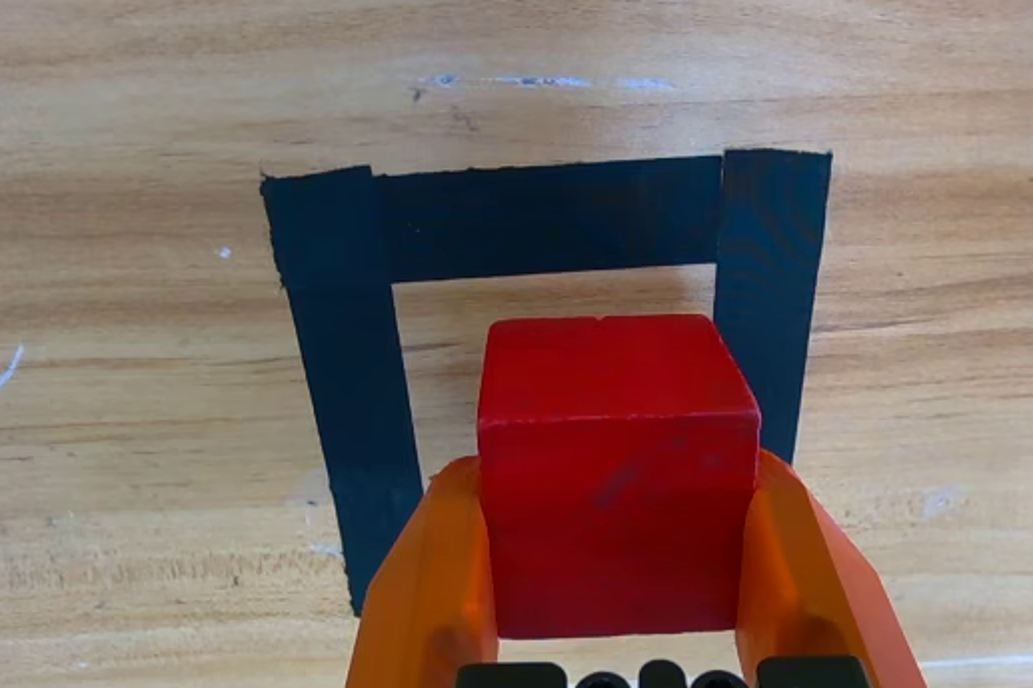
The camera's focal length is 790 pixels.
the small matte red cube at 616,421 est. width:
1.5 inches
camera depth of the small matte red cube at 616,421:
4.3 inches
